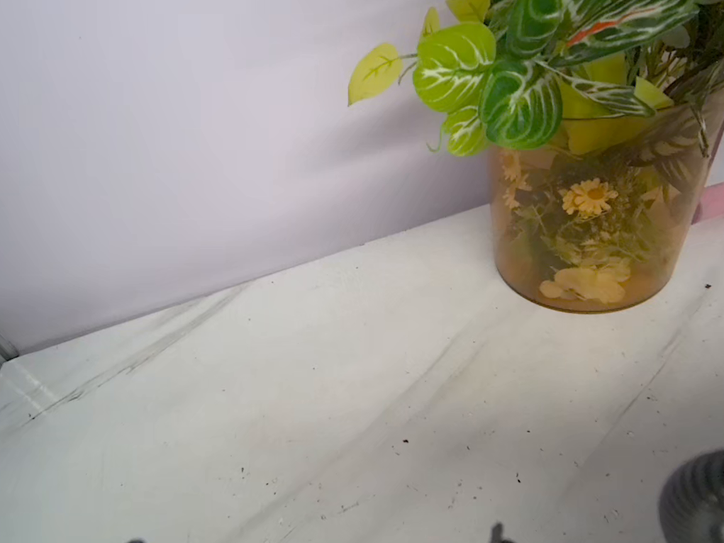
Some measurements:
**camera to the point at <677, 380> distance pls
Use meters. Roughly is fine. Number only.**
0.35

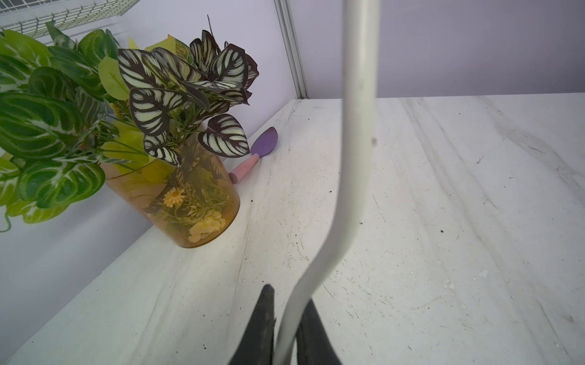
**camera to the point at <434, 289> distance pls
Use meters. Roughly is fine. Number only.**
0.22

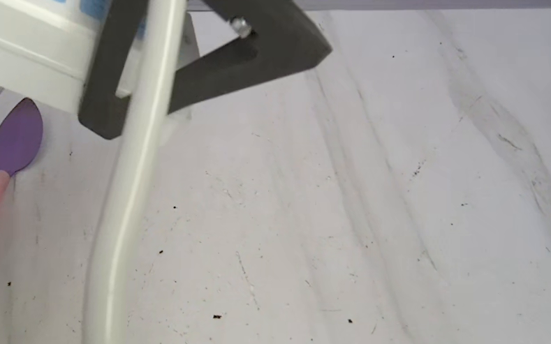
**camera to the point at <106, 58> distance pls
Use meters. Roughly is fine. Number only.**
0.14

